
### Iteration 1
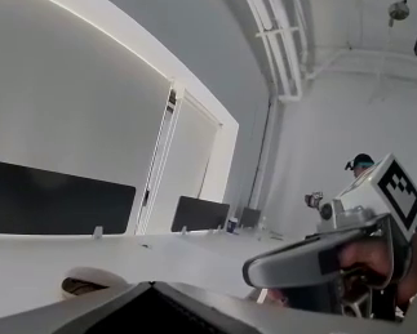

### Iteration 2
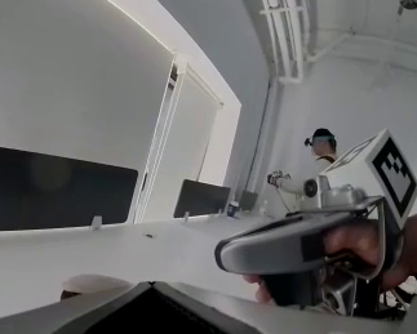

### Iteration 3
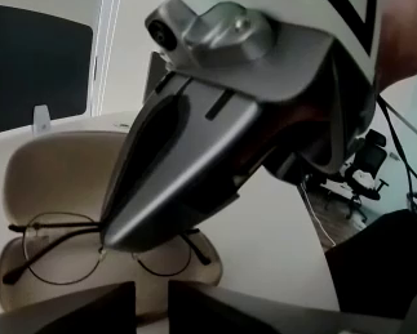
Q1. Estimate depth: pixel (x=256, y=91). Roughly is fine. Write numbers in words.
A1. Three inches

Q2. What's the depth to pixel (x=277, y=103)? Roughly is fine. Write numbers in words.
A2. Three inches

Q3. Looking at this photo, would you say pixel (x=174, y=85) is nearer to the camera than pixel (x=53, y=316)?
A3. No

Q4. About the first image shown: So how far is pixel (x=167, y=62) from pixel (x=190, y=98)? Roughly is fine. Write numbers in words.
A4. Eighteen inches

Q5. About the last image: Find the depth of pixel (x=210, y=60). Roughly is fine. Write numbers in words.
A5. Four inches

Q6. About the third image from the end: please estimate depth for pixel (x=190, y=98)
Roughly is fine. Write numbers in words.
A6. Sixty-three inches

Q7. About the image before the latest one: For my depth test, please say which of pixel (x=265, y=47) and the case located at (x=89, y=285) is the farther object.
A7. Pixel (x=265, y=47)

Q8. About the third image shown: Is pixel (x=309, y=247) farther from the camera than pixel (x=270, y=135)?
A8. Yes

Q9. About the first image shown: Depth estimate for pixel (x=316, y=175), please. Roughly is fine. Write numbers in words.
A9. One hundred twenty-six inches

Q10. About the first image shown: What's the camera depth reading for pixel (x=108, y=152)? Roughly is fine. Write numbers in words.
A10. Thirty-seven inches

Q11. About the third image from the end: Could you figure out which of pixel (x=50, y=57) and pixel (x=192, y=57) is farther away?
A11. Pixel (x=192, y=57)

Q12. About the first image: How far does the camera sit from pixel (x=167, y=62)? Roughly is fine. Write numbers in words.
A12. Forty-six inches

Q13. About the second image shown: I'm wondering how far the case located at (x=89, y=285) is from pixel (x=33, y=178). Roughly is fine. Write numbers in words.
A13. Fourteen inches

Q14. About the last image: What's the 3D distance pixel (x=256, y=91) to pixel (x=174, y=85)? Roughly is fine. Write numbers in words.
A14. Three inches

